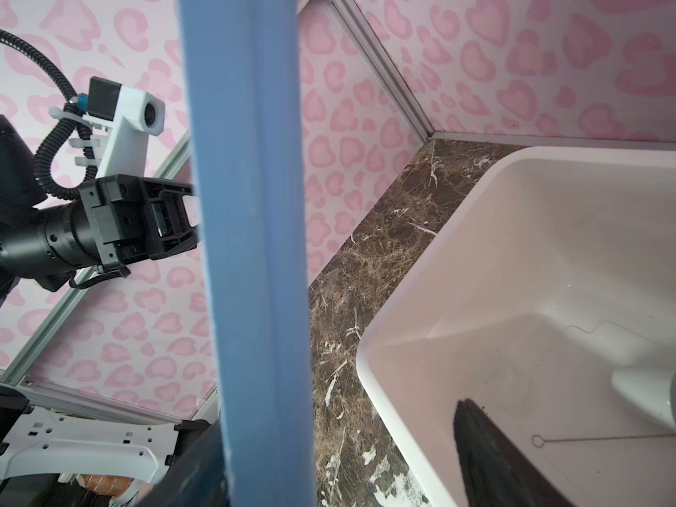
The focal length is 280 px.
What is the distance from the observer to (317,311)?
2.118ft

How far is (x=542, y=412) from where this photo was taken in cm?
27.2

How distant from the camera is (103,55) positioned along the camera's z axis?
1.720 ft

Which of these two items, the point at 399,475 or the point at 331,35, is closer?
the point at 399,475

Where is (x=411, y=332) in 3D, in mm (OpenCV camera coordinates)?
(70, 70, 266)

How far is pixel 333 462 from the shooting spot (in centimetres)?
41.6

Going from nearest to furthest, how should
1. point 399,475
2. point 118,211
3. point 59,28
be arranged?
point 118,211 < point 399,475 < point 59,28

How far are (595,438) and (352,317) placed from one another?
1.222 ft

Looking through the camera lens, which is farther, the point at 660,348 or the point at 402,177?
the point at 402,177

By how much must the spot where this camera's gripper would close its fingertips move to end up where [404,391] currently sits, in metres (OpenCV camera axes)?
(0.054, 0.059, 0.146)

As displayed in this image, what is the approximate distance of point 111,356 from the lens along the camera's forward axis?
0.715 m

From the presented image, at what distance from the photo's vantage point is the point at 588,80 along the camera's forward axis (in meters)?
0.353

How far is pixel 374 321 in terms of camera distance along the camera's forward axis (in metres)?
0.260

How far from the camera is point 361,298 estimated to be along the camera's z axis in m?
0.563

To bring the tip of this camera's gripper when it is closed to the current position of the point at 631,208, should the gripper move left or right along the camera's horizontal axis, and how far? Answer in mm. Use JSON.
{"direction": "right", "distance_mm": 205}

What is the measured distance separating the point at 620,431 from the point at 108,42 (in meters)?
0.861

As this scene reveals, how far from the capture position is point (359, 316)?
1.769 ft

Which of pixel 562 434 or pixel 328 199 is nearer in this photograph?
pixel 562 434

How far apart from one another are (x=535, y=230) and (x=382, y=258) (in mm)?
328

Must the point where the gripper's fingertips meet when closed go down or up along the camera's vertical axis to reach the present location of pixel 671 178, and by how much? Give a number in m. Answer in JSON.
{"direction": "up", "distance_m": 0.092}

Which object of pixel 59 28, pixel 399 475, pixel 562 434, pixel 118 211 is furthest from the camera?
pixel 59 28

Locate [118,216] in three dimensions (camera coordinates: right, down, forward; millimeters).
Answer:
(-174, -28, 233)

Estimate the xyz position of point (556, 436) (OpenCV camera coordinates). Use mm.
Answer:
(205, 160, 256)

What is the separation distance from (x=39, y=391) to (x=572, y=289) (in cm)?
103.2

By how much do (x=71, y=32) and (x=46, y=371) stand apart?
0.668 m

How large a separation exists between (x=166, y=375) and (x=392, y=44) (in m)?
0.935

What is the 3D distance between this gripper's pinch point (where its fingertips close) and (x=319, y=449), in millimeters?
422
